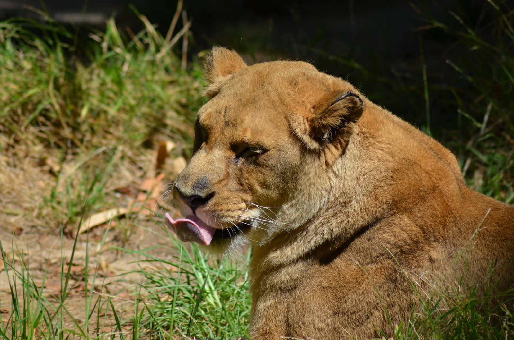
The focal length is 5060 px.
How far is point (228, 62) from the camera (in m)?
7.396
